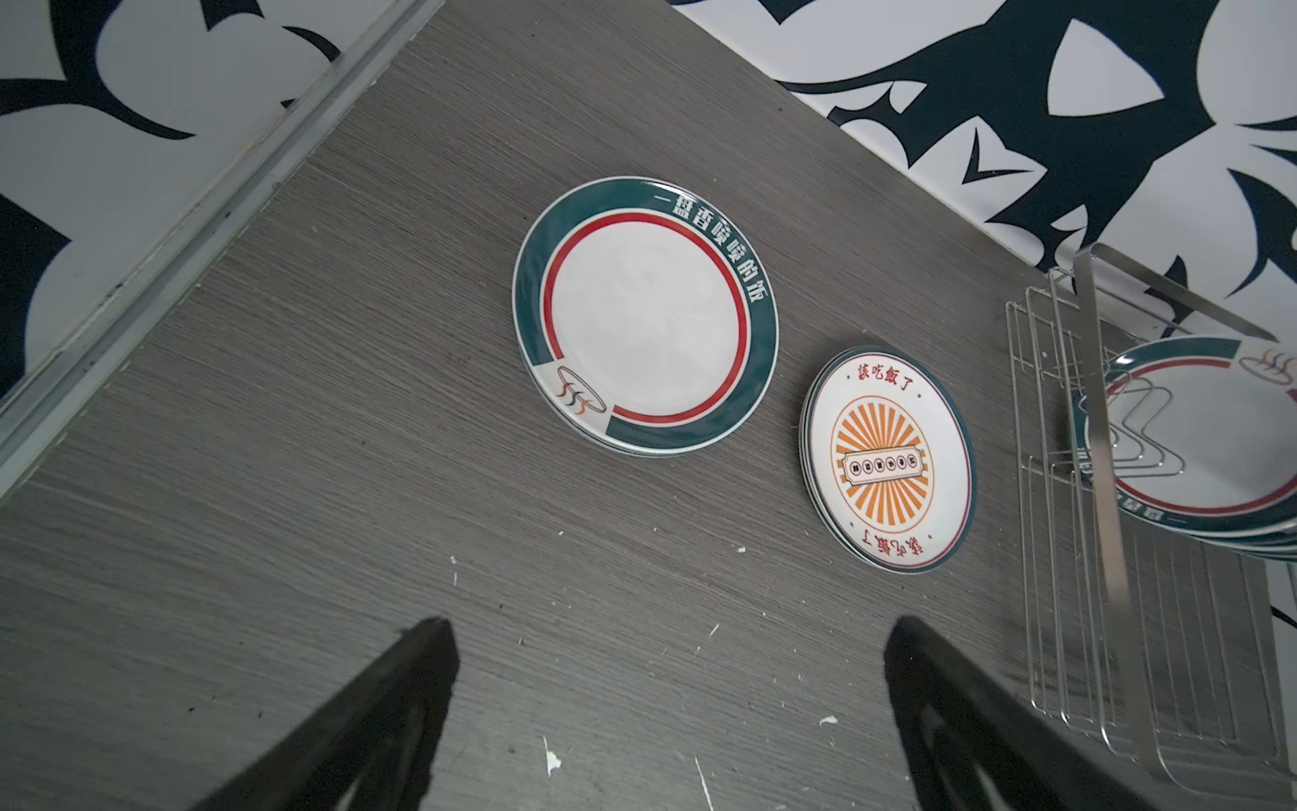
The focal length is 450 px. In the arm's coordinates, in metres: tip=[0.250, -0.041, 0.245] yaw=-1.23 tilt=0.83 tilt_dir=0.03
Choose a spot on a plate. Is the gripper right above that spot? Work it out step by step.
Plate: pixel (646, 319)
Going straight down, the gripper lands at: (550, 577)
Offset right in the picture ~ 0.057 m
Offset up in the picture ~ 0.173 m
Picture right, in the arm's axes = (cos(yaw), sin(yaw)) = (cos(-1.23), sin(-1.23)) = (0.334, -0.942)
Picture up, in the arm's axes = (-sin(yaw), cos(yaw)) = (0.942, 0.334)
Move = offset right * picture right + offset up * picture up = 0.057 * (0.334, -0.942) + 0.173 * (0.942, 0.334) = (0.182, 0.004) m
Target = tip + move = (0.250, -0.041) + (0.182, 0.004) = (0.432, -0.037) m
Distance to move = sqrt(0.182**2 + 0.004**2) = 0.182 m
Lined up (within 0.02 m)? 0.182 >= 0.02, so no
